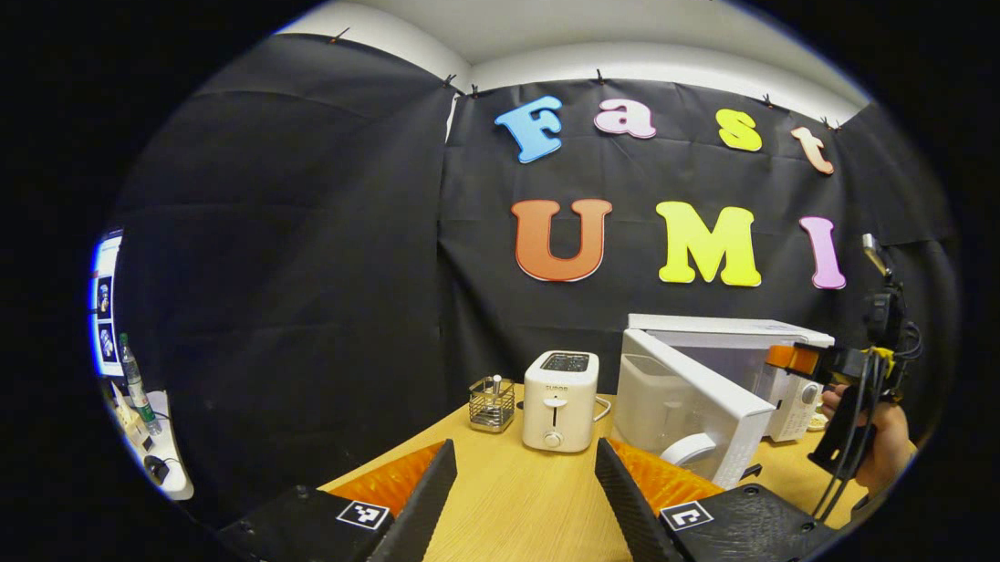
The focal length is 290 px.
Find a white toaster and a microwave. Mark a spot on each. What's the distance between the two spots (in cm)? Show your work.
White toaster: at (561, 372), depth ≈ 46.7 cm
Microwave: at (707, 400), depth ≈ 17.3 cm
Offset in the image plane ≈ 8.7 cm
Depth offset = 46.7 − 17.3 = 29.4 cm
Total distance = √(offset in the image plane² + depth offset²) = √(8.7² + 29.4²) = 30.7 cm
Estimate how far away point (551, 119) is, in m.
0.826
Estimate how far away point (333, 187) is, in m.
0.578
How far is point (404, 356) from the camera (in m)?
0.826
